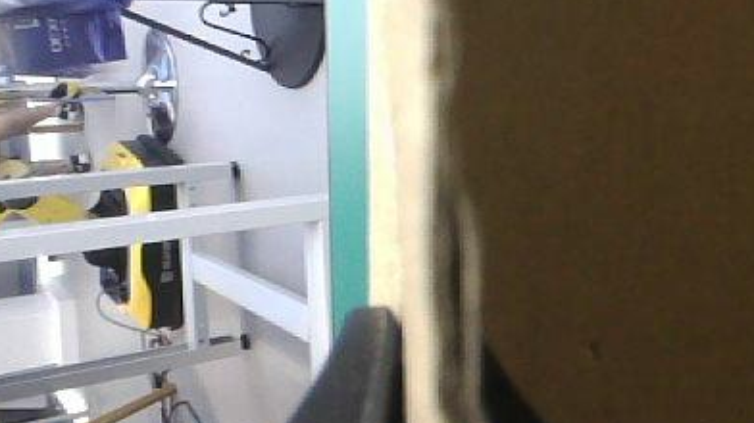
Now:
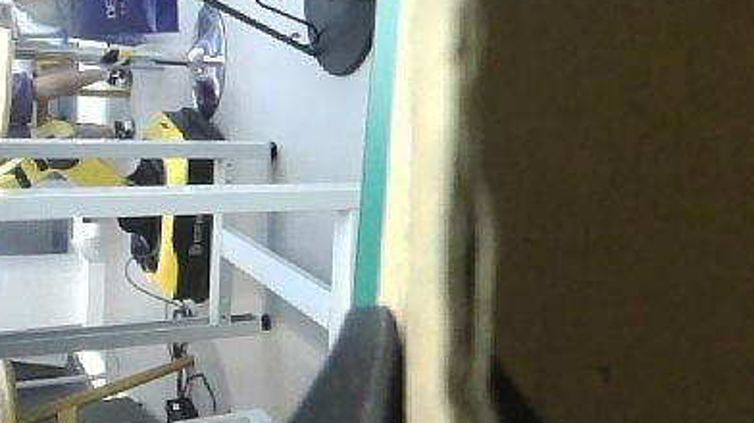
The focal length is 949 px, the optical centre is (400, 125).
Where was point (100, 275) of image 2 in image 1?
[72, 312]
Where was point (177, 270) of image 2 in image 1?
[150, 299]
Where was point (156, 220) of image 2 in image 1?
[123, 250]
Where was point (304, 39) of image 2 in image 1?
[255, 55]
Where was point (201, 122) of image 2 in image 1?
[158, 148]
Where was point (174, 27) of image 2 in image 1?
[121, 55]
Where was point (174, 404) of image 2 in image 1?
out of view
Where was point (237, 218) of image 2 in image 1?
[205, 240]
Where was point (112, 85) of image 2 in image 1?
[64, 120]
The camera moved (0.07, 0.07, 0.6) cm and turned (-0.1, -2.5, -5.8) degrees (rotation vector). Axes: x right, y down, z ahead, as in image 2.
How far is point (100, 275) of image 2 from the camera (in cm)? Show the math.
In image 1: (72, 312)
Lens distortion: small
With the camera's turn undone = (72, 312) rotated by (0.1, 2.5, 5.8) degrees = (101, 276)
Disparity in x = 101 - 100 = 1 px, too small to triangulate
Estimated depth ≈ 370.6 cm
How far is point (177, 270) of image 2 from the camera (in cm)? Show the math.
In image 1: (150, 299)
Lens distortion: small
With the camera's turn undone = (150, 299) rotated by (0.1, 2.5, 5.8) degrees = (178, 272)
Disparity in y = 272 - 270 = 2 px, too small to triangulate
Estimated depth ≈ 267.1 cm
